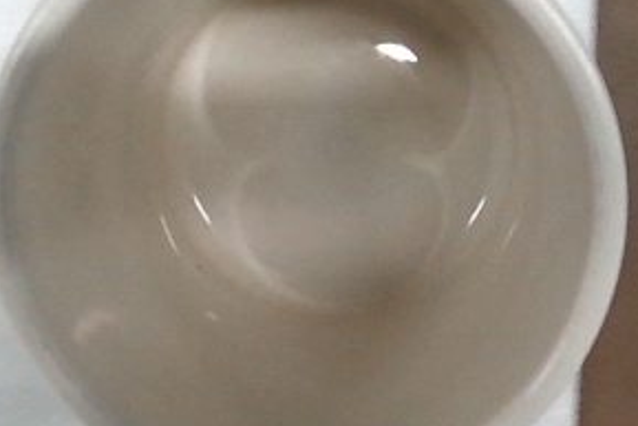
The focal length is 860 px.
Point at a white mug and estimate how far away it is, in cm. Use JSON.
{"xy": [305, 173], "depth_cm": 20.2}
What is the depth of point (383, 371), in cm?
17.7
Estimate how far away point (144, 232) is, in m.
0.179
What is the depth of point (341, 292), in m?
0.205
